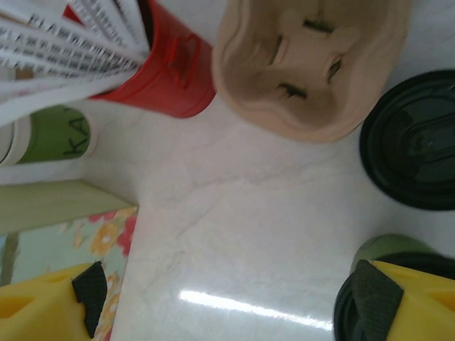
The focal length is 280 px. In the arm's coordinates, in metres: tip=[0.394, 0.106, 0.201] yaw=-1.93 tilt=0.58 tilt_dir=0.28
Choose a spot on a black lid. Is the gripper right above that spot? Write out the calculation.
Black lid: at (408, 131)
Going straight down, the gripper lands at: (299, 207)
Error right in the picture: about 0.081 m
Error up in the picture: about 0.063 m
Picture right, in the arm's axes = (cos(yaw), sin(yaw)) = (cos(-1.93), sin(-1.93)) = (-0.352, -0.936)
Picture up, in the arm's axes = (-sin(yaw), cos(yaw)) = (0.936, -0.352)
Move = error right * picture right + error up * picture up = 0.081 * (-0.352, -0.936) + 0.063 * (0.936, -0.352) = (0.030, -0.098) m
Target = tip + move = (0.394, 0.106) + (0.030, -0.098) = (0.424, 0.008) m
Length of the move = sqrt(0.030^2 + (-0.098)^2) = 0.102 m
Lined up (within 0.02 m)? 0.102 >= 0.02, so no
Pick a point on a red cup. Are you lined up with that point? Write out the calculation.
Red cup: at (173, 84)
Going straight down, the gripper lands at: (299, 207)
Error right in the picture: about -0.092 m
Error up in the picture: about 0.108 m
Picture right, in the arm's axes = (cos(yaw), sin(yaw)) = (cos(-1.93), sin(-1.93)) = (-0.352, -0.936)
Picture up, in the arm's axes = (-sin(yaw), cos(yaw)) = (0.936, -0.352)
Move = error right * picture right + error up * picture up = -0.092 * (-0.352, -0.936) + 0.108 * (0.936, -0.352) = (0.133, 0.048) m
Target = tip + move = (0.394, 0.106) + (0.133, 0.048) = (0.527, 0.154) m
Length of the move = sqrt(0.133^2 + 0.048^2) = 0.141 m
Lined up (within 0.02 m)? 0.141 >= 0.02, so no
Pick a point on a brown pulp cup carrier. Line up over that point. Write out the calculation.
Brown pulp cup carrier: at (302, 67)
Going straight down, the gripper lands at: (299, 207)
Error right in the picture: about 0.010 m
Error up in the picture: about 0.114 m
Picture right, in the arm's axes = (cos(yaw), sin(yaw)) = (cos(-1.93), sin(-1.93)) = (-0.352, -0.936)
Picture up, in the arm's axes = (-sin(yaw), cos(yaw)) = (0.936, -0.352)
Move = error right * picture right + error up * picture up = 0.010 * (-0.352, -0.936) + 0.114 * (0.936, -0.352) = (0.103, -0.049) m
Target = tip + move = (0.394, 0.106) + (0.103, -0.049) = (0.497, 0.057) m
Length of the move = sqrt(0.103^2 + (-0.049)^2) = 0.114 m
Lined up already (within 0.02 m)? 0.114 >= 0.02, so no
